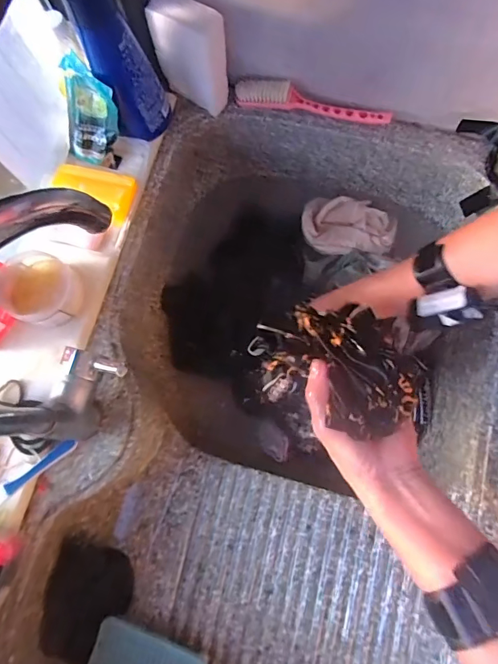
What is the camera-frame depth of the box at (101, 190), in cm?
57.0
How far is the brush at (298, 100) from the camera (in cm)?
61.1
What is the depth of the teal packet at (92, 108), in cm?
55.7
